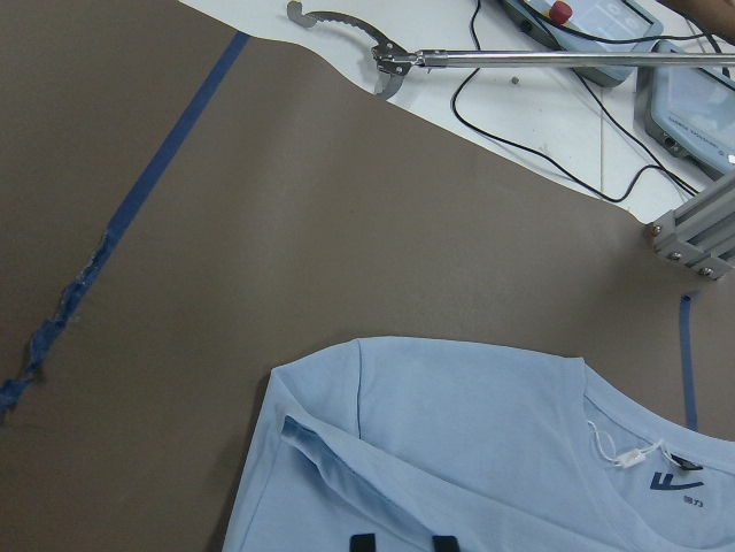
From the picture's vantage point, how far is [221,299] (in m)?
0.297

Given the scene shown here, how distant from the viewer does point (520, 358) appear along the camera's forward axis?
13.81 inches

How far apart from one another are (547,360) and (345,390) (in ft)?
0.478

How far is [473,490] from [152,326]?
0.641 ft

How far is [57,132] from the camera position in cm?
31.0

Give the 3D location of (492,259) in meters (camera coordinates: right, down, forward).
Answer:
(0.089, -0.014, 0.383)

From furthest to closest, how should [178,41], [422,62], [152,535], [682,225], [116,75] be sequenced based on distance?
[422,62]
[682,225]
[178,41]
[116,75]
[152,535]

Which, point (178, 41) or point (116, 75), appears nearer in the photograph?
point (116, 75)

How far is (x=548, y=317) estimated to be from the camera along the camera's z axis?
0.375m

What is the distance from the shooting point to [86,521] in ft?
0.751

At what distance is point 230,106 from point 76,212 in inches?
4.99

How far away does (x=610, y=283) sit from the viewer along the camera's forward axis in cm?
41.3

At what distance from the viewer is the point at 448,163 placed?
41.2 centimetres

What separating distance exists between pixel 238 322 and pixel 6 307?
0.110 metres

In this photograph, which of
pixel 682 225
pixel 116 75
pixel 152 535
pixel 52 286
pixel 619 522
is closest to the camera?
pixel 152 535

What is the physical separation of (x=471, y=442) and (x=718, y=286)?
29.7cm

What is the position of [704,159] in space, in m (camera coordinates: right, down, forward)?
(0.453, -0.161, 0.717)

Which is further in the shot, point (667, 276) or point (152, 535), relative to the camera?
point (667, 276)

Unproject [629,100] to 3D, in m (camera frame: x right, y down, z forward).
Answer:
(0.374, -0.255, 0.762)

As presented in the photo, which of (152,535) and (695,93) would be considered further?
(695,93)

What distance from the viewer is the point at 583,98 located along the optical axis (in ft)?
2.370

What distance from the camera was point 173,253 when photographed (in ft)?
0.984

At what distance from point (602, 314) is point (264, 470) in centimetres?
26.9
